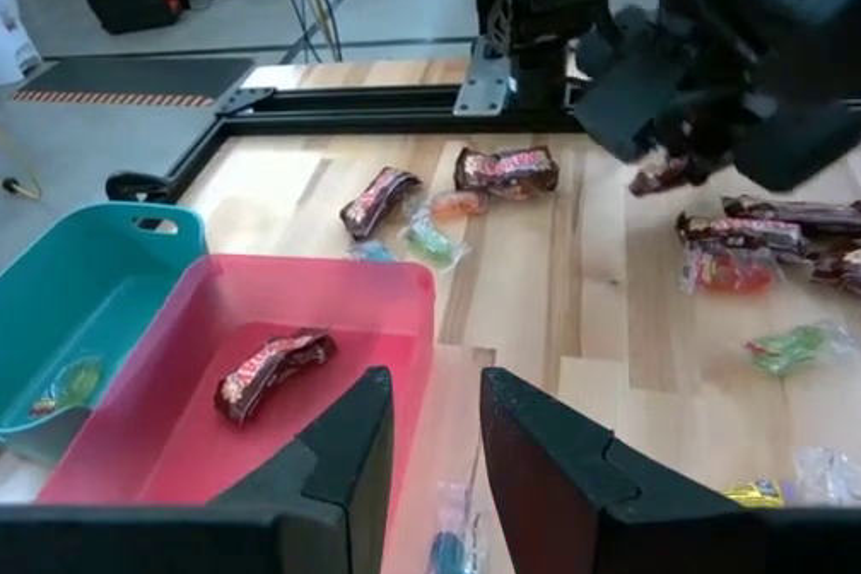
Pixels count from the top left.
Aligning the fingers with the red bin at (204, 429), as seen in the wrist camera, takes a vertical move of 165 millimetres down.
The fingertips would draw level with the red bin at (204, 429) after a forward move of 233 millimetres.
